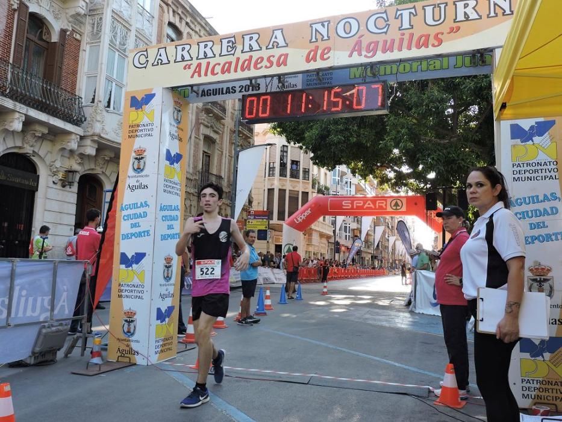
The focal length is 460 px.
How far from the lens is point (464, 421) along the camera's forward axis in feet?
13.2

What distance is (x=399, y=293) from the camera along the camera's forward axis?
2142 centimetres

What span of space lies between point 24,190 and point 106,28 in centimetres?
651

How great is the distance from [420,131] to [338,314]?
642 centimetres

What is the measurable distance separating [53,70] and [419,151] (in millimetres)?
12304

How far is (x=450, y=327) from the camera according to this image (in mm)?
4844

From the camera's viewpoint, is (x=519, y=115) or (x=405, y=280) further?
(x=405, y=280)

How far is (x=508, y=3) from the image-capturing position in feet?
16.4

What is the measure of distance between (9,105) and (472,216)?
1667 centimetres

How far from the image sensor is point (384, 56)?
17.7 ft

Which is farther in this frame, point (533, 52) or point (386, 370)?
point (386, 370)

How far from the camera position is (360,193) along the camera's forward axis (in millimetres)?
71125

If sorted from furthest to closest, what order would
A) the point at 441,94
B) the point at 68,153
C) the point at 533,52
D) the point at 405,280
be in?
the point at 405,280 → the point at 68,153 → the point at 441,94 → the point at 533,52

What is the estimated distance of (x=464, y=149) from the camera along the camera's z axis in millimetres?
14469

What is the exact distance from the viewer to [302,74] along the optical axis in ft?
20.2

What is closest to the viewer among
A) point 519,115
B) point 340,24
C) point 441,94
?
point 519,115

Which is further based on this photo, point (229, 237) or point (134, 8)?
point (134, 8)

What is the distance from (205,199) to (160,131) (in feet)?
6.53

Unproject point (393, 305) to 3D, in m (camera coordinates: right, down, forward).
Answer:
(3.73, 3.12, 15.16)

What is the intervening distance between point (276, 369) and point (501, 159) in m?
3.56

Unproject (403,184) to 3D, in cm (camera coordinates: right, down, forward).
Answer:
(546, -119, 2034)

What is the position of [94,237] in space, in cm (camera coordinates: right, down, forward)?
(-303, 43, 746)

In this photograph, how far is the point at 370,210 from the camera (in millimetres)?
20594
